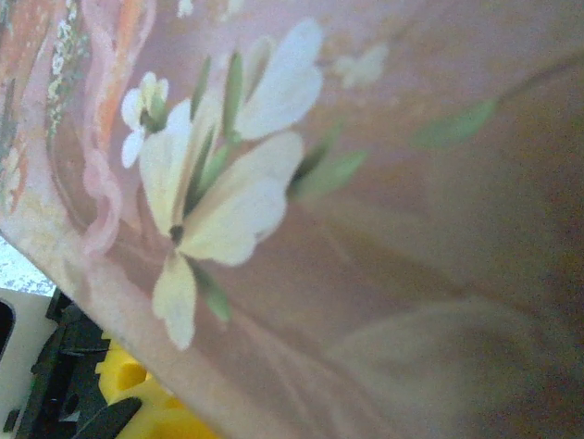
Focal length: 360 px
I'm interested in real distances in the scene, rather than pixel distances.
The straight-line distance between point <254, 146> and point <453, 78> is 3.7cm.
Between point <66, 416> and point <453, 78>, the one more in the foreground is point <453, 78>.
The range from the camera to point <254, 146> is 7.2cm.
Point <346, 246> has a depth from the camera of 6.0cm.
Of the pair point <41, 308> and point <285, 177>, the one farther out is point <41, 308>.
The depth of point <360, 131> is 6.2cm.
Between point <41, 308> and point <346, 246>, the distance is 13.2cm.
